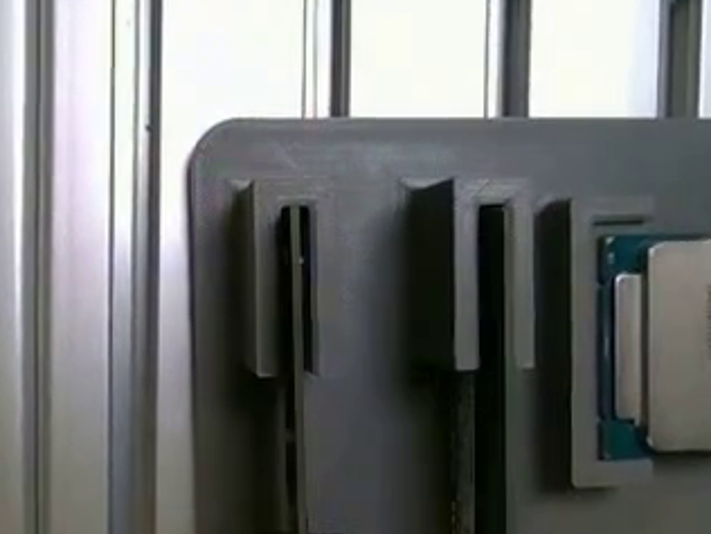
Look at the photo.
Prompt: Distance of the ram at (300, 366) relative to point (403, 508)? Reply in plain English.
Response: approx 4.7 centimeters

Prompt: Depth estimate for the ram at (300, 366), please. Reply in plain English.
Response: Around 15.6 centimeters.

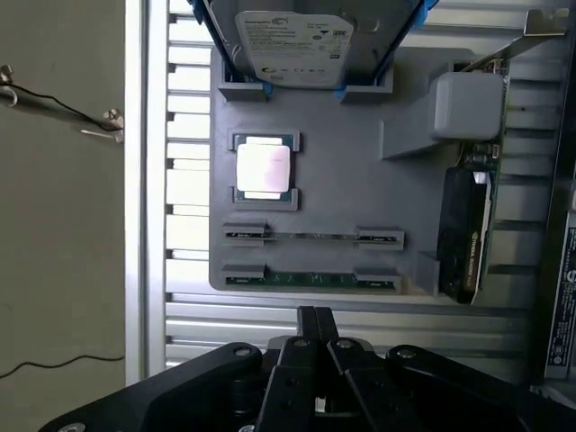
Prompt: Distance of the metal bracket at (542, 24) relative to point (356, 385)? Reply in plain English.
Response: approx 19.1 centimeters

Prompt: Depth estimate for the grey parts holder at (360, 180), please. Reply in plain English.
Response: Around 29.7 centimeters.

